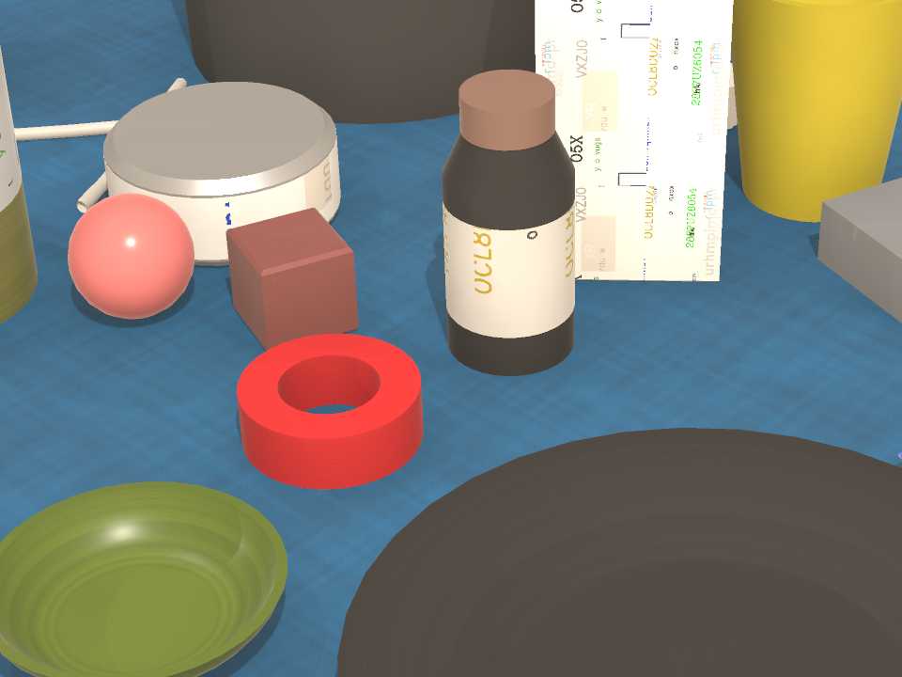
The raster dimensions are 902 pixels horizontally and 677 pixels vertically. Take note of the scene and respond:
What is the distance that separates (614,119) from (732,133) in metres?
0.136

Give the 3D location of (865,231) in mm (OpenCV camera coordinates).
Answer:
(140, -36, 687)

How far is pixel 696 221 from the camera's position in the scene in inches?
27.32

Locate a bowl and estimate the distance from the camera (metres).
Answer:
[137, 582], 0.575 metres

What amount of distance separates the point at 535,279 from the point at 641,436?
0.233ft

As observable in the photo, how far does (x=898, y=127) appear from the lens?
79.9cm

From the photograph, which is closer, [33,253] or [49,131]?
[33,253]

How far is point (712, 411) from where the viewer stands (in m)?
0.643

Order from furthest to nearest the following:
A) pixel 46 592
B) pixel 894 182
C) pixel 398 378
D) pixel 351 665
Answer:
pixel 894 182, pixel 398 378, pixel 46 592, pixel 351 665

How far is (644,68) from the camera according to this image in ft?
2.177

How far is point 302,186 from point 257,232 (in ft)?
0.149

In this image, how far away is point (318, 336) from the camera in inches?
25.65

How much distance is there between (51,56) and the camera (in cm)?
87.6

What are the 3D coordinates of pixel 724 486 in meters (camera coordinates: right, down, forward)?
(0.080, 0.043, 0.590)

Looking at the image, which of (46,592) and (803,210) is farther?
(803,210)

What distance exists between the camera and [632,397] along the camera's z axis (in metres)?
0.651

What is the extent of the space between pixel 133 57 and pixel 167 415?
0.883 feet

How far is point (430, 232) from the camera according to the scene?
742 mm
